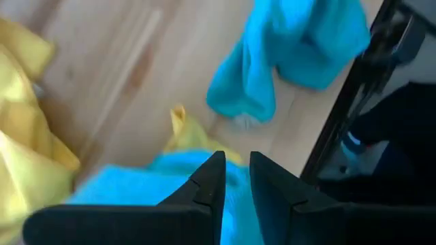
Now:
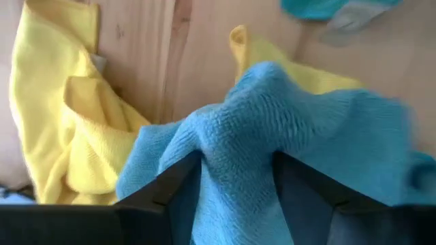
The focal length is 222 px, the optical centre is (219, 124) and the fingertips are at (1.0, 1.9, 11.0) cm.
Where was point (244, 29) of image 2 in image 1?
[183, 109]
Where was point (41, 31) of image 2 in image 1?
out of view
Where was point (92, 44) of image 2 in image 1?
[34, 73]
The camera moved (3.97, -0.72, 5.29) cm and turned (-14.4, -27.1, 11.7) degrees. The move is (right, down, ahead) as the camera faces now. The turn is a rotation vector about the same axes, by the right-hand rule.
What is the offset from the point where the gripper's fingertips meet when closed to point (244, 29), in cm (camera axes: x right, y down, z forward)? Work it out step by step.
Match in image 1: (183, 109)
Lens distortion: small
With the camera's turn undone = (183, 109) rotated by (14.4, 27.1, -11.7) degrees = (283, 45)
Parallax in x = 283 − 244 = 39 px
Pixels from centre = 283 − 219 = 64 px
Depth = (focal length × move right − pixels from centre × move ahead) ÷ parallax = (222 × 3.97 − 64 × 5.29) ÷ 39 = (881.34 − 338.56) ÷ 39 = 542.78 ÷ 39 = 13.9 cm
Right of the camera = (x − centre x) × depth ÷ focal length = (244 − 219) × 13.9 ÷ 222 = 1.6 cm
Down from the camera = (y − centre y) × depth ÷ focal length = (29 − 124) × 13.9 ÷ 222 = -5.9 cm
From the fingertips = (right, down, depth) − fingertips = (1.6, -5.9, 13.9) − (1.0, 1.9, 11.0) = (0.6, -7.8, 2.9) cm
Between the fingers? no
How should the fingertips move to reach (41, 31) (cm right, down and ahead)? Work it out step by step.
Match in image 1: out of view, so can't triangulate
Estimated depth ≈ 19.8 cm
Right of the camera ≈ -16.1 cm
Down from the camera ≈ -8.4 cm
From the fingertips = (right, down, depth) − fingertips = (-16.1, -8.4, 19.8) − (1.0, 1.9, 11.0) = (-17.1, -10.3, 8.8) cm
Between the fingers? no
